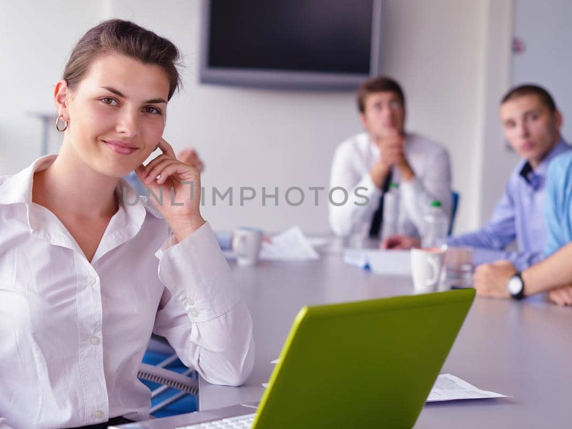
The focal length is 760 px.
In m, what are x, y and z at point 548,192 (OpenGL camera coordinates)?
(0.89, 0.07, -2.65)

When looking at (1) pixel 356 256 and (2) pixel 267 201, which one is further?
(2) pixel 267 201

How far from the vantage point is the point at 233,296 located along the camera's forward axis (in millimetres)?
1383

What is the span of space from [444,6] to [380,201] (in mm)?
2237

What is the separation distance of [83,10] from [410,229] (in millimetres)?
2893

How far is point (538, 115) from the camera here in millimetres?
3332

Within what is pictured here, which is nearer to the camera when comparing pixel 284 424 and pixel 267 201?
pixel 284 424

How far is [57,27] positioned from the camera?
4897 mm

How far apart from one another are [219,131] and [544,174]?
2.33 m

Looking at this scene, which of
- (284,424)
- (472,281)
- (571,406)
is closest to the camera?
(284,424)

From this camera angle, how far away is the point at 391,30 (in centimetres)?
513

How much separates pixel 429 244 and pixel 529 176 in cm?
83

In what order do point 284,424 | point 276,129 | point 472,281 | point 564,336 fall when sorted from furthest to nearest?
point 276,129 → point 472,281 → point 564,336 → point 284,424

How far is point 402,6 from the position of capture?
16.7ft

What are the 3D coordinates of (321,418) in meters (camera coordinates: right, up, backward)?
(0.04, -0.25, -0.94)

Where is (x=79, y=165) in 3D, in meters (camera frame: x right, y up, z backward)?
(-0.38, 0.09, -1.38)

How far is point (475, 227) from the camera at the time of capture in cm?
524

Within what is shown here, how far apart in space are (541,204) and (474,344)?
5.87 ft

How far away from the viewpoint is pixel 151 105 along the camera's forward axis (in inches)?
54.4

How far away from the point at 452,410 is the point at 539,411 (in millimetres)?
140

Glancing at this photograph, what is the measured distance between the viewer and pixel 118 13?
4866mm

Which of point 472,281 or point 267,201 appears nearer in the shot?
point 472,281

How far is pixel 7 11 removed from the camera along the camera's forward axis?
15.9ft
